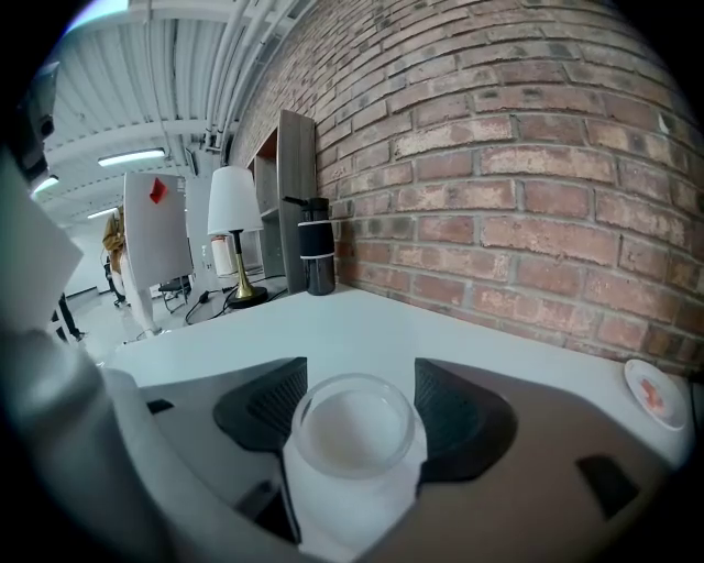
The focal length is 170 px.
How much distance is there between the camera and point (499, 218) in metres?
0.21

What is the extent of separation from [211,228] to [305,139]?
40.6 cm

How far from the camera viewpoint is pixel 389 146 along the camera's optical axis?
0.31 meters

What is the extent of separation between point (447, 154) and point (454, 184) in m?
0.06

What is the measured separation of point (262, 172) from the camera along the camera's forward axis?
0.58 metres

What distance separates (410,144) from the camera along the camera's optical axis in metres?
0.28

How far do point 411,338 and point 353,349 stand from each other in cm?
9.5

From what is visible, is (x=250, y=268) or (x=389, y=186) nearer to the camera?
(x=389, y=186)

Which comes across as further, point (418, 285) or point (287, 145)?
point (287, 145)

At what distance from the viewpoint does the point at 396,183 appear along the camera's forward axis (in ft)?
1.06

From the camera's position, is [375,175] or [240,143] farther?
[240,143]

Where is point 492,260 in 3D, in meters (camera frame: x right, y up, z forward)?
(0.228, 0.032, 0.229)

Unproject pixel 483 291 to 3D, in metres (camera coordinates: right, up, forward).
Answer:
(0.226, -0.022, 0.249)

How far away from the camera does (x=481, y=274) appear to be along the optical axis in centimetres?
24.7

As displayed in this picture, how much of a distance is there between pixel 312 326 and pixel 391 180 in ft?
1.13

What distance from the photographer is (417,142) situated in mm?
263

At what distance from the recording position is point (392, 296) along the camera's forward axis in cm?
40.0
